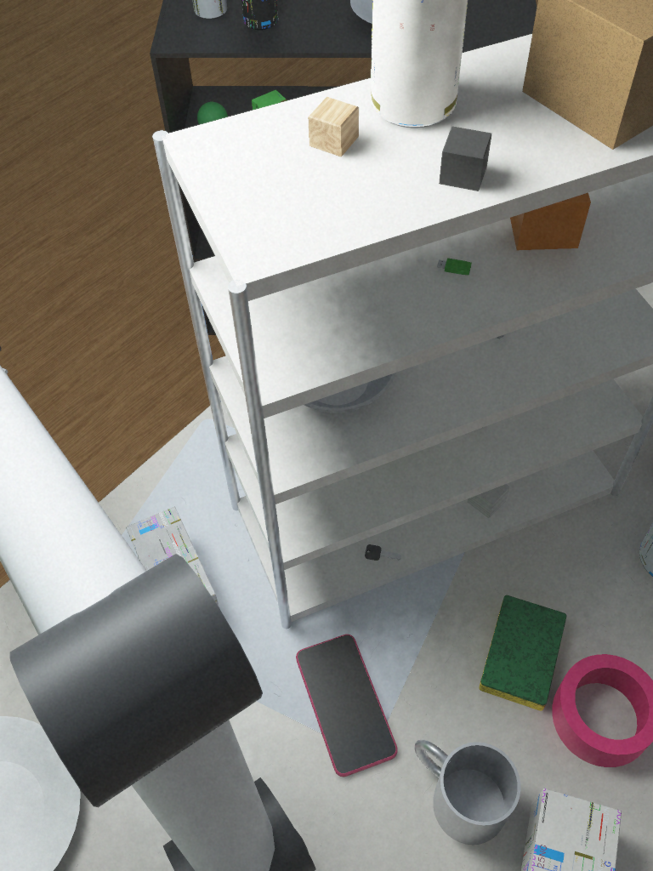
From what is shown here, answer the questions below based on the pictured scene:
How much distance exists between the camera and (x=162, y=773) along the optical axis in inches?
19.83

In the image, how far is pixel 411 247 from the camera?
63.0 cm

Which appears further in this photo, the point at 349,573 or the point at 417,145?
the point at 349,573

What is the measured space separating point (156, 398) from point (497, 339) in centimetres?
147.1

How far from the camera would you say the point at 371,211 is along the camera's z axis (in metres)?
0.63

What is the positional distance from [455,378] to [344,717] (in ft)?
1.27

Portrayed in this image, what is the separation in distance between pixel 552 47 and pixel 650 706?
0.65 meters

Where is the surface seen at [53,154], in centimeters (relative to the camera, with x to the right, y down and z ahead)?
(-85.2, -87.9, 281.3)

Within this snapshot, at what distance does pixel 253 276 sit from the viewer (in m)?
0.60

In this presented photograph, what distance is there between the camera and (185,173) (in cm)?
65.7

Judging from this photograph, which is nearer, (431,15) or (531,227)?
(431,15)

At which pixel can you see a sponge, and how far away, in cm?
(523, 652), 99.7 cm

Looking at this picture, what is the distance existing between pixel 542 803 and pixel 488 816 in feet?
0.27

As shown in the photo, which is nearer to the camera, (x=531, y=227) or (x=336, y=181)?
(x=336, y=181)

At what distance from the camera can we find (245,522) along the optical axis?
110.7cm

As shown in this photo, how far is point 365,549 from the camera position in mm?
1083

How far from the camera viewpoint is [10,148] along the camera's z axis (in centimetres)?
283.4

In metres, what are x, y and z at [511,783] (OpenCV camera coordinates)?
(0.181, 0.341, 0.882)

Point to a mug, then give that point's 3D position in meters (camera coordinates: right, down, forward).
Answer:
[472, 789], at (0.152, 0.368, 0.935)
